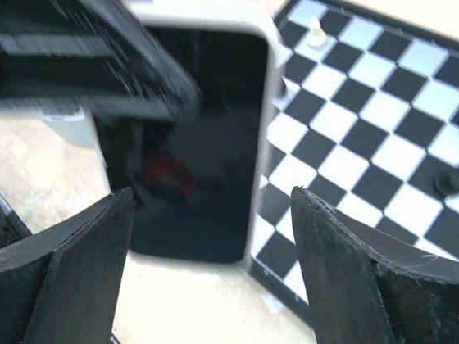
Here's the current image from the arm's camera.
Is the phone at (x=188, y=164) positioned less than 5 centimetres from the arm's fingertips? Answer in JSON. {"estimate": true}
